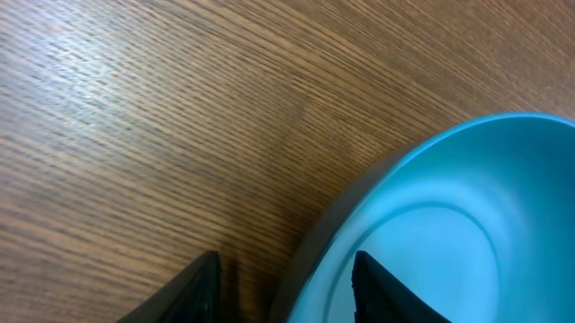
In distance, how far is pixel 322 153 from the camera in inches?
5.25

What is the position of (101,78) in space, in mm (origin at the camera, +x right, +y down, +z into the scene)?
(-68, -31, 105)

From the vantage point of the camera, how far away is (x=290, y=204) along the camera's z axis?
13.0cm

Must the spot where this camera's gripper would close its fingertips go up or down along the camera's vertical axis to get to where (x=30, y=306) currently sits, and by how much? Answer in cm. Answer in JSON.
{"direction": "down", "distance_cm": 1.7}

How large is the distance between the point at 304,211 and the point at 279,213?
1.1cm

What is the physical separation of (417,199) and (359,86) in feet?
0.193

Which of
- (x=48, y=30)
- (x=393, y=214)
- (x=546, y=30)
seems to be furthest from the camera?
(x=546, y=30)

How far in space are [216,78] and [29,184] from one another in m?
0.076

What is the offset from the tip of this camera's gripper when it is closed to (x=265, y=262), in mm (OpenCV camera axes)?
(-9, 10, 33)

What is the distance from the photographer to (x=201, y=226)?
0.119 m

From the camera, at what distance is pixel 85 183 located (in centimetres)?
10.6

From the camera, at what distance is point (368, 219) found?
126 millimetres

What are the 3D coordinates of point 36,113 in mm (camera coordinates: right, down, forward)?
(-87, -17, 100)

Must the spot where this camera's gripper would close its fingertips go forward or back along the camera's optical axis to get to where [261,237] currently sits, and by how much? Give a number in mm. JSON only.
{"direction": "forward", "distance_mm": 32}

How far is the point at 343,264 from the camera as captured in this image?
0.126 metres

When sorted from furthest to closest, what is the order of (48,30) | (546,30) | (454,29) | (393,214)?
(546,30), (454,29), (393,214), (48,30)

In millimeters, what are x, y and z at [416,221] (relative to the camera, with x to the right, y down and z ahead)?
(60, 28, 137)

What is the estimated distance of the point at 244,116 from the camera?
12.2 centimetres

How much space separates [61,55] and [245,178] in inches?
3.12

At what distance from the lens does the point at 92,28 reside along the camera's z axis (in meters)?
0.104

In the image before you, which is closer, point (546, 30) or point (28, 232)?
point (28, 232)

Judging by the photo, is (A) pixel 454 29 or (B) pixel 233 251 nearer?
(B) pixel 233 251

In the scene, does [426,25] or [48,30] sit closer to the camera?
[48,30]

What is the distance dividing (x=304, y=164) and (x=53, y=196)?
0.096 m

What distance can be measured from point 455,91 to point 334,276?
0.380ft

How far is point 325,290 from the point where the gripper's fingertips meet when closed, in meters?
0.039

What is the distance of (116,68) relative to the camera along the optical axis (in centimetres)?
10.7
